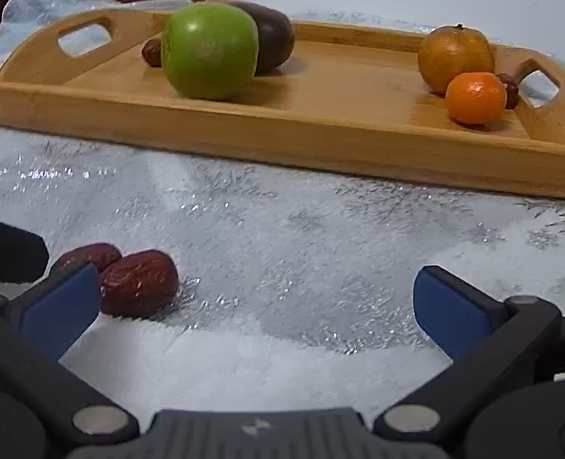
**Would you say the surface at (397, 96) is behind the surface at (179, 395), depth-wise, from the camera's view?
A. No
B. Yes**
B.

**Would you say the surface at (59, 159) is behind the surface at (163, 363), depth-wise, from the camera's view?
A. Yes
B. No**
A.

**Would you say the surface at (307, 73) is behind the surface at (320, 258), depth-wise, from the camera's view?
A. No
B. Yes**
B.

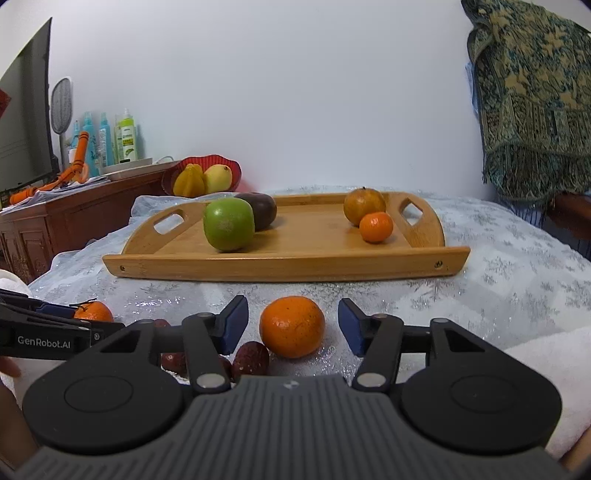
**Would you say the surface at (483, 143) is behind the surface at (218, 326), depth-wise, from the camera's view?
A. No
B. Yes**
B.

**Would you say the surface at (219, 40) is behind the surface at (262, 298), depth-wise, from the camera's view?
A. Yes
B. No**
A.

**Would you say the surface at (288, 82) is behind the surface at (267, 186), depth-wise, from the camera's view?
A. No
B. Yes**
A.

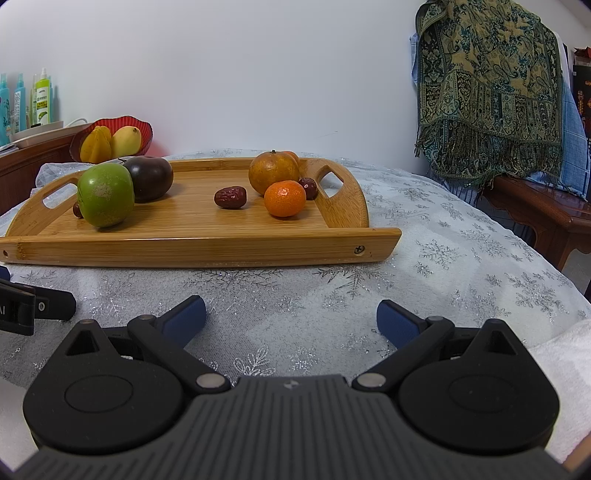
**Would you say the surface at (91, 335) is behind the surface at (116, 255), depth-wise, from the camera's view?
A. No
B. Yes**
A.

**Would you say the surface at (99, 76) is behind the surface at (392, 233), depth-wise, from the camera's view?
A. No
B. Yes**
B.

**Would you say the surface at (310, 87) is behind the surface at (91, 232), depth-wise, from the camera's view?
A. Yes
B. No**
A.

